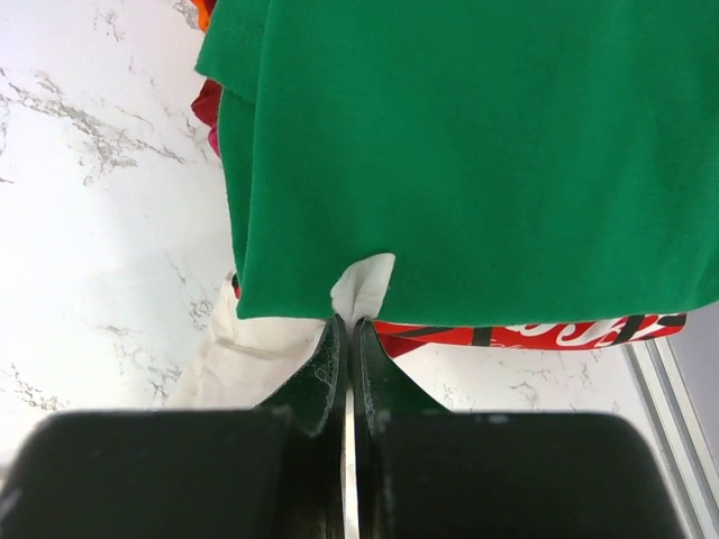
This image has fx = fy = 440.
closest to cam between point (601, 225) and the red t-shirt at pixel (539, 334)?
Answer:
point (601, 225)
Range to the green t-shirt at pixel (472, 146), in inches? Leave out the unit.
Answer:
6
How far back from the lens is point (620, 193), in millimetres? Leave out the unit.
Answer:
153
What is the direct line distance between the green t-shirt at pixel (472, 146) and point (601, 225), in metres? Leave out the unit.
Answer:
0.06
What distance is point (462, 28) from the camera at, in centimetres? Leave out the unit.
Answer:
13
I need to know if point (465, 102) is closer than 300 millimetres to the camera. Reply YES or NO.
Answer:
YES
